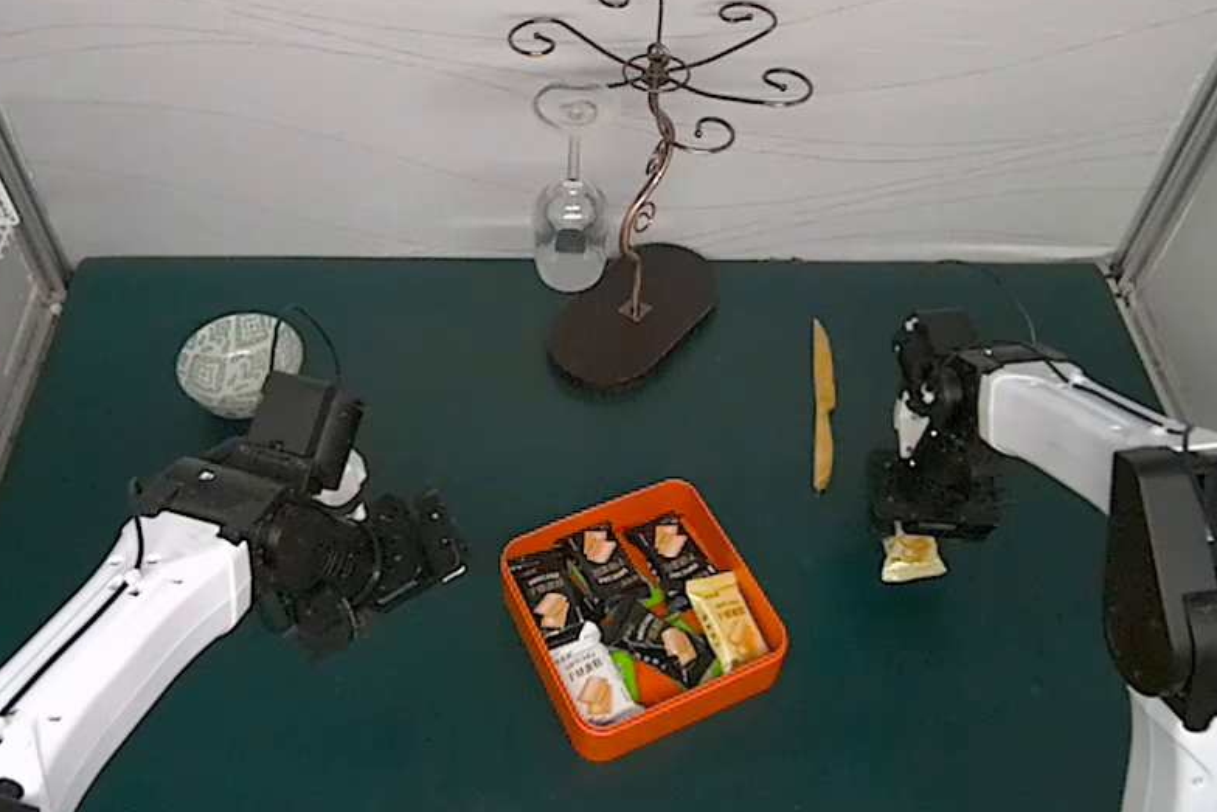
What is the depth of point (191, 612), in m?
0.55
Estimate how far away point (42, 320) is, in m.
1.25
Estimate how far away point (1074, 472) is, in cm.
67.6
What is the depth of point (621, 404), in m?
1.13
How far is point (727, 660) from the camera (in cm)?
91.8
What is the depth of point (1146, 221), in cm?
120.9
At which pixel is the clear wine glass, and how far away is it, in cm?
(567, 230), 99.4 cm
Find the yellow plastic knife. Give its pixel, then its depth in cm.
(825, 371), 114.4 cm
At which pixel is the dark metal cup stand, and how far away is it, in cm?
(644, 298), 116.6 cm
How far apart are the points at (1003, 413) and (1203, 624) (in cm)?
21.2
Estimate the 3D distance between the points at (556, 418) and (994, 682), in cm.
46.7
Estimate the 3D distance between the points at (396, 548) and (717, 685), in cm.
29.9
